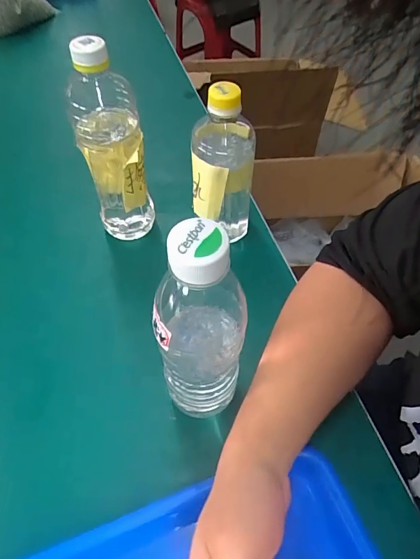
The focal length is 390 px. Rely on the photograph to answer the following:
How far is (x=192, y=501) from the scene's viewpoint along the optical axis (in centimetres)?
30.9

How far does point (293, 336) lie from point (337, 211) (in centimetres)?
91.0

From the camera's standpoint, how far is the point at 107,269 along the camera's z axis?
1.525 feet

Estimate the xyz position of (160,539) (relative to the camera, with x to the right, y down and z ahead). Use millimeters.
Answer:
(-39, 204, 306)

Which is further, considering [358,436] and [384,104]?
[384,104]

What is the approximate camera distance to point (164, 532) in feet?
1.006

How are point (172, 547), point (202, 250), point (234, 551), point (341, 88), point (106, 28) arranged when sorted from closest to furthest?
point (202, 250)
point (234, 551)
point (172, 547)
point (106, 28)
point (341, 88)

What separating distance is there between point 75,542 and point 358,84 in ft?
3.620

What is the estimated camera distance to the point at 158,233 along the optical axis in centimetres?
49.9

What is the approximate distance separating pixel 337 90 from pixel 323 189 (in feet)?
0.840

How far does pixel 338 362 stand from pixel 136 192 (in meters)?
0.275

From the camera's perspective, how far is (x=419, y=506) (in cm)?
32.0

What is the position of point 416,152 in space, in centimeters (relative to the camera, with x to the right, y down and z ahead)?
(54.0, -33.2, 101.8)

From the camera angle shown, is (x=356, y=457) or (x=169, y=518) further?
(x=356, y=457)

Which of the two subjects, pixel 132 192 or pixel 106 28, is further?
pixel 106 28

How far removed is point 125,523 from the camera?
0.298 m

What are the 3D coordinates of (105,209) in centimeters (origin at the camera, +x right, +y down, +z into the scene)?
(-12.6, -8.4, 46.6)

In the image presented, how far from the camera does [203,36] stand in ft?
5.900

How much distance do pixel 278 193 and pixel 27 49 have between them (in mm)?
674

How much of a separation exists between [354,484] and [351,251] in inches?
8.17

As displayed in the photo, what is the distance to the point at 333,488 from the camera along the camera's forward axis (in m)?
0.317

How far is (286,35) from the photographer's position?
6.231 ft

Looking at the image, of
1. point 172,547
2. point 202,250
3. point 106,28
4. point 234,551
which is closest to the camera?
point 202,250
